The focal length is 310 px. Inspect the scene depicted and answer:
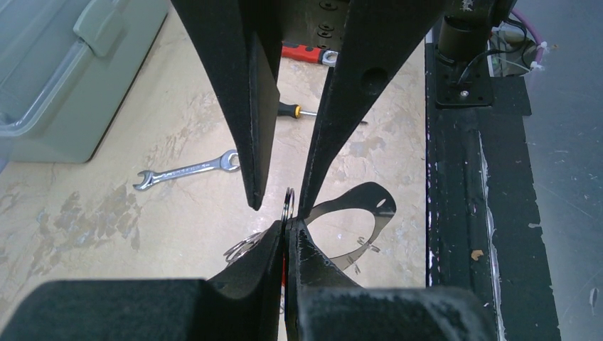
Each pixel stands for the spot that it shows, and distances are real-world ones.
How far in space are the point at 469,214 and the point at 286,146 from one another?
9.70 inches

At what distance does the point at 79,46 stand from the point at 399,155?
499 millimetres

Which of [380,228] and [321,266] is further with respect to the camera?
[380,228]

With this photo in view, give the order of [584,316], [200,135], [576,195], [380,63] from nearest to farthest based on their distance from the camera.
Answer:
[380,63]
[584,316]
[576,195]
[200,135]

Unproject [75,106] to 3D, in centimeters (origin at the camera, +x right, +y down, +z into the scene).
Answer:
(-35.1, -10.1, 46.0)

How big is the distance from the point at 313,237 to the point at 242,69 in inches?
11.81

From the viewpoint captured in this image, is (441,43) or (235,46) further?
(441,43)

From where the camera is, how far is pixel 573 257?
298 mm

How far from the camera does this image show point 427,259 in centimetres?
33.1

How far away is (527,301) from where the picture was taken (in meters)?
0.289

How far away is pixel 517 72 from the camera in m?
0.410

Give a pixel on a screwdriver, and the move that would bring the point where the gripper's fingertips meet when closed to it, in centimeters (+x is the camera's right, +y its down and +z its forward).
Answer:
(302, 111), offset (0.2, -11.5, 30.5)

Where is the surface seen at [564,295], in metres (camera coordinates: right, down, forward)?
(0.244, 0.115, 0.285)

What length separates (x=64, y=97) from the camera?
44.0cm

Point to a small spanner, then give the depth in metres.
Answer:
(186,169), 0.452 metres

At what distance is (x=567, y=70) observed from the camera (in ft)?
1.301

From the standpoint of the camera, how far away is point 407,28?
0.071 meters

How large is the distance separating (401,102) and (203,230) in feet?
1.064

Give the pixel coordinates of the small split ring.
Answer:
(288, 202)

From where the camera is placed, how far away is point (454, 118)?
401 mm
